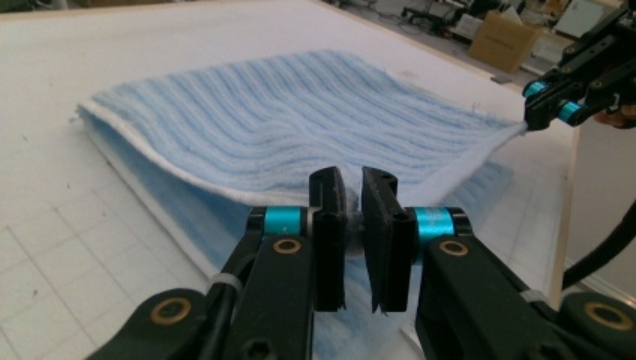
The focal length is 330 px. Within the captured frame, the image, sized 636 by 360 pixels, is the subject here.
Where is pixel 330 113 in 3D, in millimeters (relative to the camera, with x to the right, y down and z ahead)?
(11, -60, 292)

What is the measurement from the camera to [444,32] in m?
3.116

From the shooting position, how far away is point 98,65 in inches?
11.36

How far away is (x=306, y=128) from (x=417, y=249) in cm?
19.8

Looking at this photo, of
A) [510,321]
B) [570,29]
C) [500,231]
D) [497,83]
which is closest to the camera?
[510,321]

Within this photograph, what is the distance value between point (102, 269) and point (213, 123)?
0.126 metres

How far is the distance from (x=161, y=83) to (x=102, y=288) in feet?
0.528

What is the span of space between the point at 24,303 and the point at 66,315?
18 millimetres

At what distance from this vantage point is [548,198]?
0.930 feet

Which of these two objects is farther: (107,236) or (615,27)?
(615,27)

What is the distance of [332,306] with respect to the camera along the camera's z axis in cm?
8.2

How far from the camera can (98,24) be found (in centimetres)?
34.9

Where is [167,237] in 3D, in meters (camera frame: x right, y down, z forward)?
(-0.081, 0.031, 0.175)

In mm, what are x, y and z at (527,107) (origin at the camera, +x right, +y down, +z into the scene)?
(162, -56, 250)

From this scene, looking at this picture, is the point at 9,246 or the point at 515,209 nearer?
the point at 9,246

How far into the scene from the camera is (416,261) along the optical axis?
0.081 metres

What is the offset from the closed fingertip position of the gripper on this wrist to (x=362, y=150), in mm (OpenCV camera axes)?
(25, -31, 145)

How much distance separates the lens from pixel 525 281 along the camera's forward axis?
20.6cm

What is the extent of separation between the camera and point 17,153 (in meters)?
0.196

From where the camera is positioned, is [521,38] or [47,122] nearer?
[47,122]

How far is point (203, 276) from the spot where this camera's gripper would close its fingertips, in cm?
9.3

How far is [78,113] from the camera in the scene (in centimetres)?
21.6

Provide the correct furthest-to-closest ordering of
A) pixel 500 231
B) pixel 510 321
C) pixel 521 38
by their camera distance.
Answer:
pixel 521 38 → pixel 500 231 → pixel 510 321

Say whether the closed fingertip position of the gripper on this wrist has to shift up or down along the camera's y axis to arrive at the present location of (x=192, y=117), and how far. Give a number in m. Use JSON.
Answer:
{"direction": "up", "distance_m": 0.054}

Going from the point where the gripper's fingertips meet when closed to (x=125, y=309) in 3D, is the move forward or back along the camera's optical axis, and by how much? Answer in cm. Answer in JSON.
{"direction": "forward", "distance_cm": 3.0}

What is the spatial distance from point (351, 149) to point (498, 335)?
0.215 metres

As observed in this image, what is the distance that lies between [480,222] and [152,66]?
318mm
